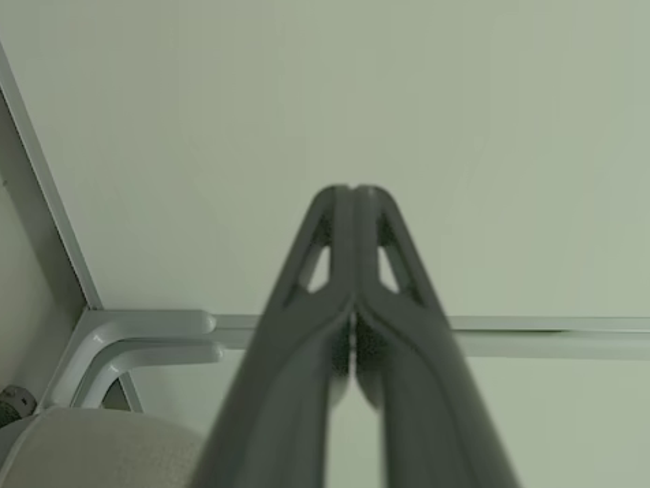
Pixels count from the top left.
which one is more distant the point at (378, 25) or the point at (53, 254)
The point at (53, 254)
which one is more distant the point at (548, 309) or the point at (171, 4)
The point at (548, 309)
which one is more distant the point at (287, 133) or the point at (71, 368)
The point at (71, 368)
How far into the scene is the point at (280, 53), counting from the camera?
About 66.3 cm
